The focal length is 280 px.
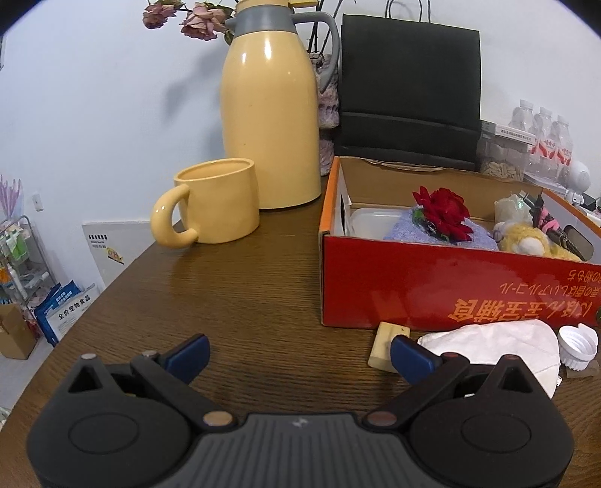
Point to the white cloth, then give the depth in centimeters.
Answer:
(488,345), 14.7 centimeters

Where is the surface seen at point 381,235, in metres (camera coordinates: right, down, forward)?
(0.063, -0.028, 0.212)

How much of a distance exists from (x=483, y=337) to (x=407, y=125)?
0.408 meters

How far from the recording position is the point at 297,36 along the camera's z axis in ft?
0.928

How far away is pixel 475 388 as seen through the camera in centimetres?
8.0

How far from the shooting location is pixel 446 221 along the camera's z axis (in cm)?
20.3

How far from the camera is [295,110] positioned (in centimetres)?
31.6

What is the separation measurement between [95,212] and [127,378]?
3.389 ft

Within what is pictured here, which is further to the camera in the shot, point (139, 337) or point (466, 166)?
point (466, 166)

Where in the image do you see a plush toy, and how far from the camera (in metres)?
(526, 241), 0.182 metres

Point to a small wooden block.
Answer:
(387, 343)

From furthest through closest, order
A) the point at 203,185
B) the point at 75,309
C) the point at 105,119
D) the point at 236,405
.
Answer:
the point at 75,309
the point at 105,119
the point at 203,185
the point at 236,405

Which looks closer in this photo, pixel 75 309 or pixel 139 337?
pixel 139 337

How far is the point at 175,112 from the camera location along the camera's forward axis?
0.577 m

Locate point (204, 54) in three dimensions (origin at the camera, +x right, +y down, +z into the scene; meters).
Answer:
(-0.230, -0.513, 0.484)

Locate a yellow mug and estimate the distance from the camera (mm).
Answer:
(218, 203), 278 mm

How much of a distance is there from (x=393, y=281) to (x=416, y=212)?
3.66 inches

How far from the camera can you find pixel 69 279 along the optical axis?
108.1 centimetres

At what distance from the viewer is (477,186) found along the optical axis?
317 mm

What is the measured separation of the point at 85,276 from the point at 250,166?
3.971 feet

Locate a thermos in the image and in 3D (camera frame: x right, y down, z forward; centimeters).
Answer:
(271, 112), at (-3.7, -19.8, 30.5)

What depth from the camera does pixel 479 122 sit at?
0.372 metres
